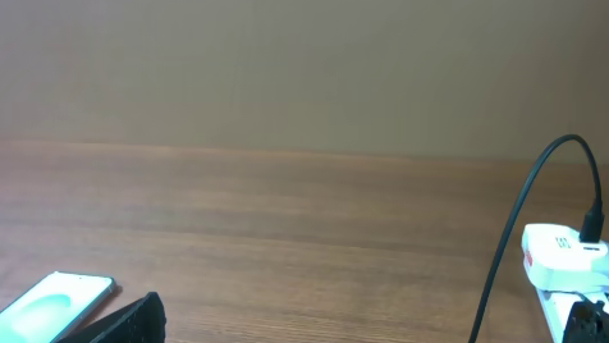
Query: Q: how far are the fingertips from the phone at pixel <41, 316>? Give it in inches. Leave out the unit.
Result: 14.2
